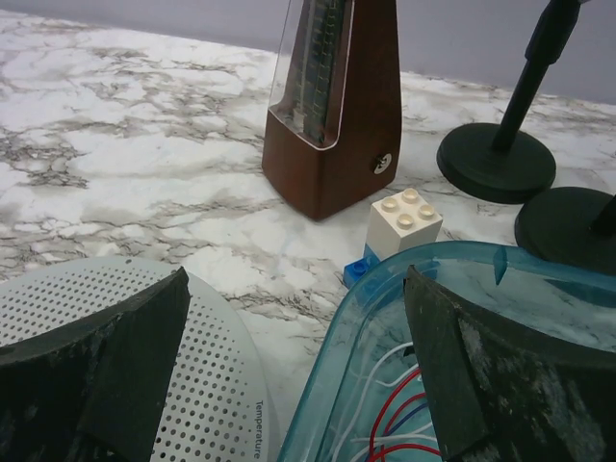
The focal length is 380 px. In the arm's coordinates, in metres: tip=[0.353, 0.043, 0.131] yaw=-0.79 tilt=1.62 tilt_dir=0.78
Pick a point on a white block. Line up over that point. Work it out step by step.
White block: pixel (404, 223)
Spot straight below the gripper: (300, 393)
Gap right in the picture ~ 0.061 m
Gap up in the picture ~ 0.067 m
Picture right, in the arm's axes = (cos(yaw), sin(yaw)) = (cos(-0.79), sin(-0.79)) = (0.704, -0.710)
Picture up, in the arm's axes = (-sin(yaw), cos(yaw)) = (0.710, 0.704)
Move = gap right * picture right + gap up * picture up = 0.061 * (0.704, -0.710) + 0.067 * (0.710, 0.704) = (0.091, 0.004) m
Goal = tip + move = (0.353, 0.043) + (0.091, 0.004) = (0.444, 0.047) m
Distance to move = sqrt(0.091**2 + 0.004**2) = 0.091 m
Lined up already (within 0.02 m)? 0.091 >= 0.02, so no
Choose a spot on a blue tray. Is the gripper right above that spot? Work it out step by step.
Blue tray: pixel (404, 265)
Spot straight below the gripper: (300, 393)
Gap right in the picture ~ 0.055 m
Gap up in the picture ~ 0.036 m
Picture right, in the arm's axes = (cos(yaw), sin(yaw)) = (cos(-0.79), sin(-0.79)) = (0.704, -0.710)
Picture up, in the arm's axes = (-sin(yaw), cos(yaw)) = (0.710, 0.704)
Move = gap right * picture right + gap up * picture up = 0.055 * (0.704, -0.710) + 0.036 * (0.710, 0.704) = (0.064, -0.014) m
Goal = tip + move = (0.353, 0.043) + (0.064, -0.014) = (0.417, 0.029) m
Distance to move = sqrt(0.064**2 + (-0.014)**2) = 0.066 m
Lined up (within 0.02 m)? 0.066 >= 0.02, so no
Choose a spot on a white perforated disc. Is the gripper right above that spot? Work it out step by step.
White perforated disc: pixel (212, 356)
Spot straight below the gripper: (300, 393)
Gap right in the picture ~ -0.042 m
Gap up in the picture ~ -0.006 m (measured parallel to the ground, though from here the point appears above the landing spot)
Picture right, in the arm's axes = (cos(yaw), sin(yaw)) = (cos(-0.79), sin(-0.79)) = (0.704, -0.710)
Picture up, in the arm's axes = (-sin(yaw), cos(yaw)) = (0.710, 0.704)
Move = gap right * picture right + gap up * picture up = -0.042 * (0.704, -0.710) + (-0.006) * (0.710, 0.704) = (-0.034, 0.026) m
Goal = tip + move = (0.353, 0.043) + (-0.034, 0.026) = (0.319, 0.069) m
Distance to move = sqrt((-0.034)**2 + 0.026**2) = 0.043 m
Lined up (within 0.02 m)? 0.043 >= 0.02, so no
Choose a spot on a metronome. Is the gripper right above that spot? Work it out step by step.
Metronome: pixel (332, 106)
Spot straight below the gripper: (300, 393)
Gap right in the picture ~ 0.023 m
Gap up in the picture ~ 0.165 m
Picture right, in the arm's axes = (cos(yaw), sin(yaw)) = (cos(-0.79), sin(-0.79)) = (0.704, -0.710)
Picture up, in the arm's axes = (-sin(yaw), cos(yaw)) = (0.710, 0.704)
Move = gap right * picture right + gap up * picture up = 0.023 * (0.704, -0.710) + 0.165 * (0.710, 0.704) = (0.133, 0.100) m
Goal = tip + move = (0.353, 0.043) + (0.133, 0.100) = (0.486, 0.143) m
Distance to move = sqrt(0.133**2 + 0.100**2) = 0.166 m
Lined up (within 0.02 m)? 0.166 >= 0.02, so no
